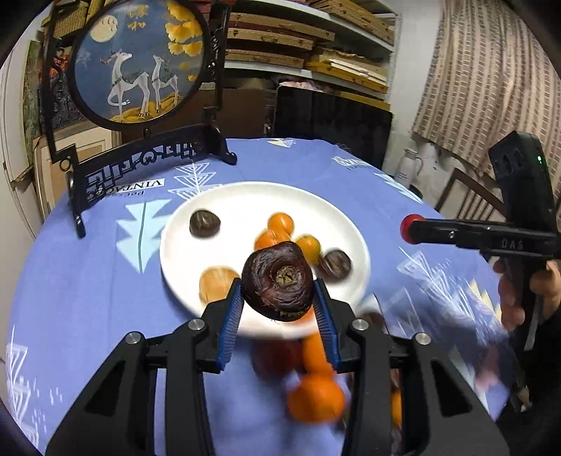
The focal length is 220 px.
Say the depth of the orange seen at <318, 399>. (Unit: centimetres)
Roughly 12.0 centimetres.
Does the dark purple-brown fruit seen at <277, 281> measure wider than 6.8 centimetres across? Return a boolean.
false
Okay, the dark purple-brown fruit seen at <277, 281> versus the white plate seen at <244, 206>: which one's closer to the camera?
It looks like the dark purple-brown fruit is nearer.
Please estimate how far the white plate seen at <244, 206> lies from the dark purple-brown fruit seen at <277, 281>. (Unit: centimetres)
Best guess: 24.5 centimetres.
